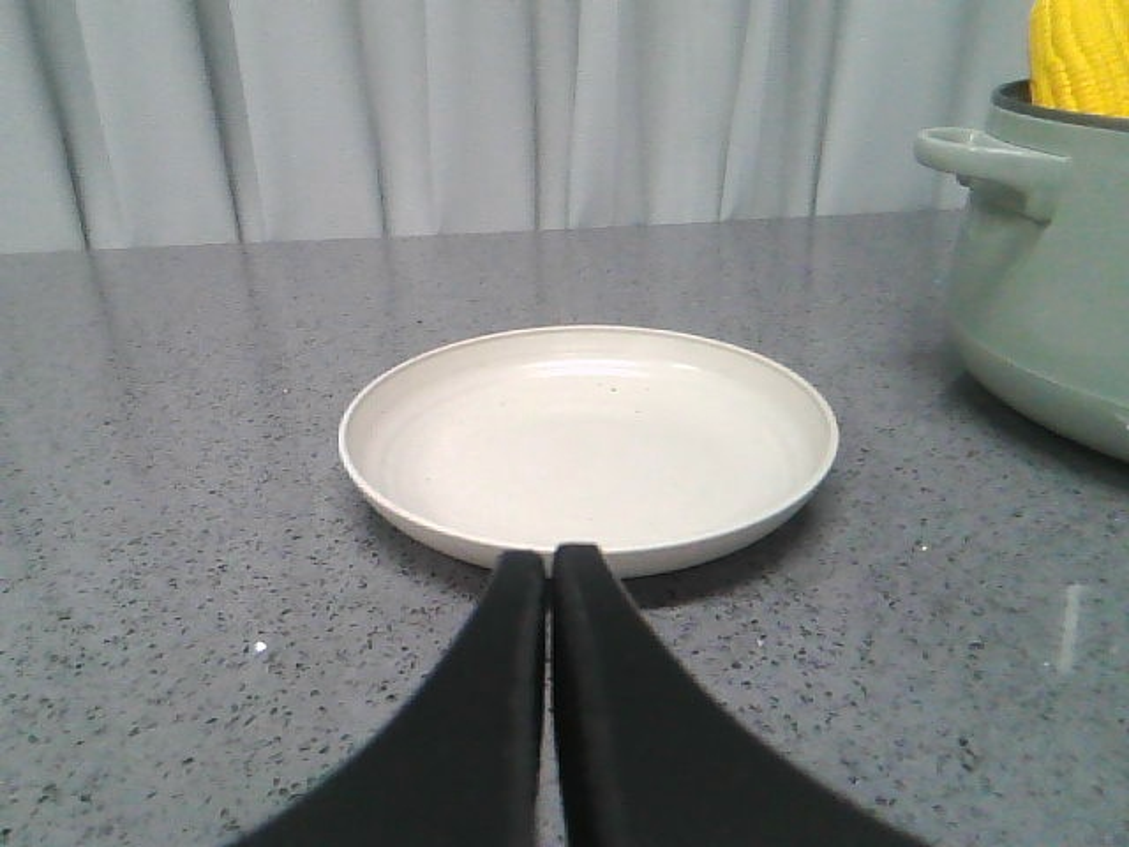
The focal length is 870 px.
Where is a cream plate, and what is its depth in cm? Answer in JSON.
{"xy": [664, 449], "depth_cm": 37.1}
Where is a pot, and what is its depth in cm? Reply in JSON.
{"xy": [1041, 256], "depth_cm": 34.2}
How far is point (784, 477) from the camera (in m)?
0.33
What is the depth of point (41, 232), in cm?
72.3
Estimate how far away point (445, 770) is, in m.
0.07
